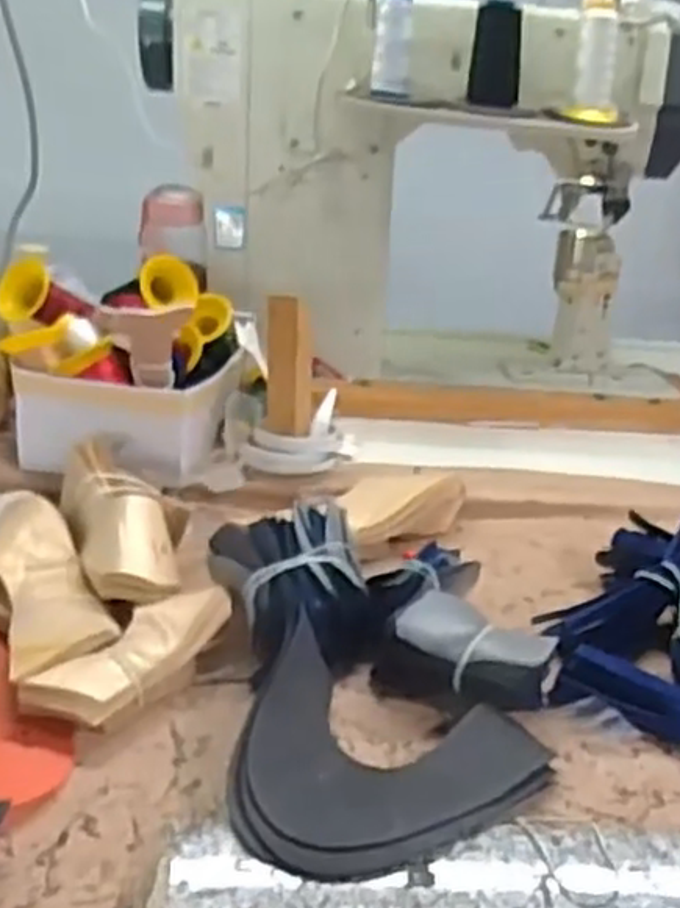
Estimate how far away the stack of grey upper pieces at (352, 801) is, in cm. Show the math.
Edges: (275, 656), (540, 791)
Physical size ≈ 18.2 cm
Size in the image = √((540 − 275)² + (791 − 656)²) = 297 px
Focal length ≈ 1000 px
Distance = focal length × physical size / size in the image = 1000 × 18.2 / 297 = 61.3 cm
